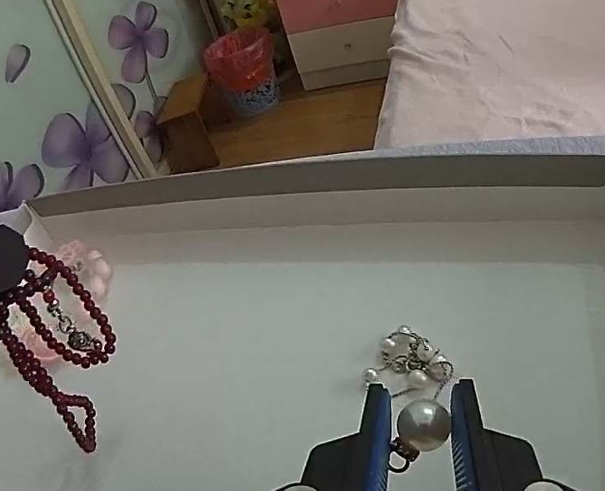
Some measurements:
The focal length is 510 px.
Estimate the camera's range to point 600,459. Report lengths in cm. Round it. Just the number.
12
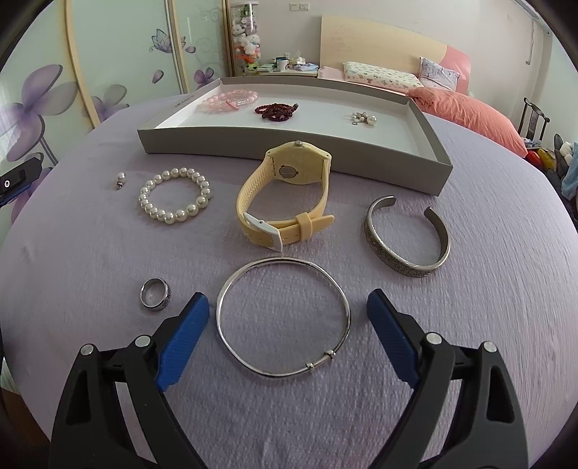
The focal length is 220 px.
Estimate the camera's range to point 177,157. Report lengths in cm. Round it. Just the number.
21
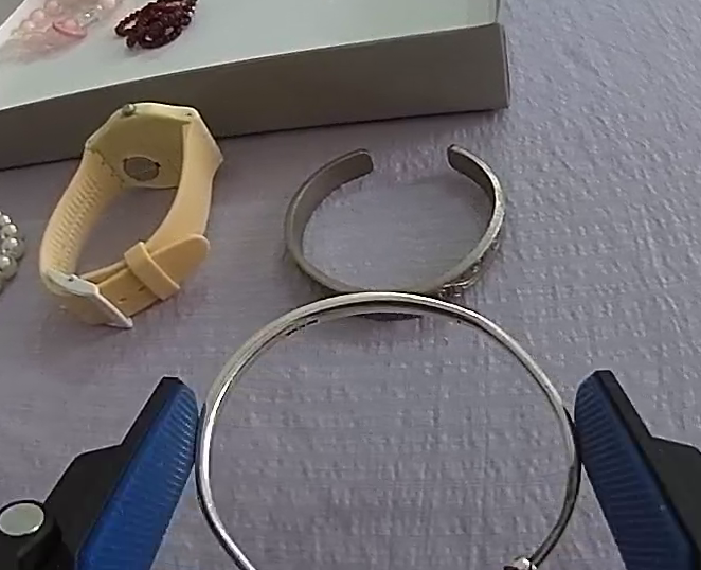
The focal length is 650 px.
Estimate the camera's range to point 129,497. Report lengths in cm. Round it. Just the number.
9
